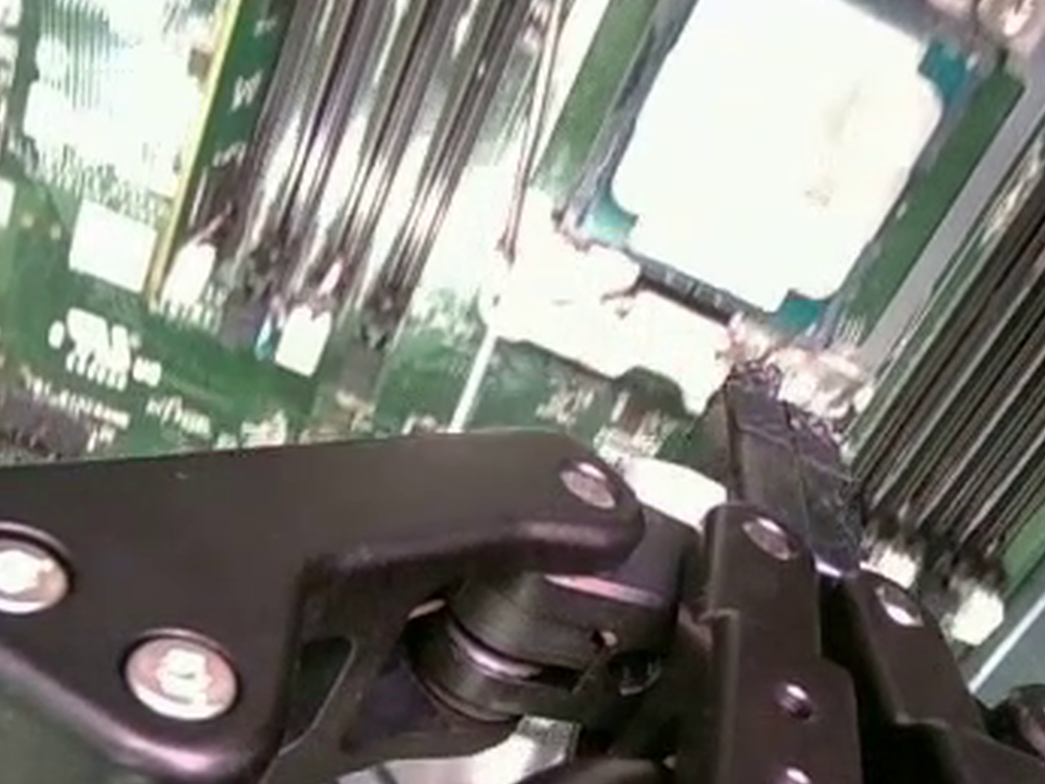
Operator: Give your best guess for how wide the cpu at <770, 116> is.
Robot: 4.3 cm, roughly.
Operator: Give me the range from the camera to the cpu at <770, 116>.
Robot: That's 18.9 cm.
